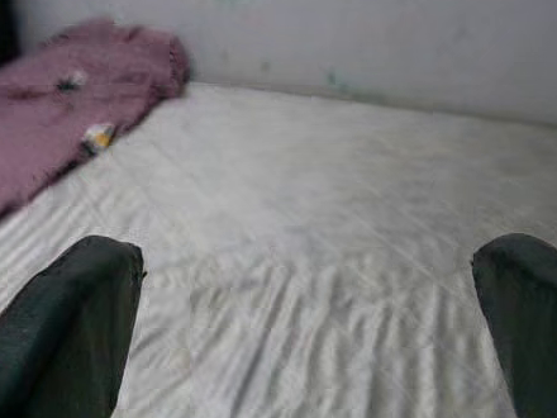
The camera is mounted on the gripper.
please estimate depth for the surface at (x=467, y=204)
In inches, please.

About 35.8 inches from the camera.

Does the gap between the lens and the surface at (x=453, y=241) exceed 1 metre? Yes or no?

no

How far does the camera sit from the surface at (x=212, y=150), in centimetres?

About 106.3 centimetres.

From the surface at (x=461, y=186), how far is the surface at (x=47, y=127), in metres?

Roughly 0.836 metres in a straight line.

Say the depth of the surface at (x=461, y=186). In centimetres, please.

The surface at (x=461, y=186) sits about 96.5 centimetres away.

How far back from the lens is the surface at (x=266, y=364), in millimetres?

About 578 millimetres from the camera.

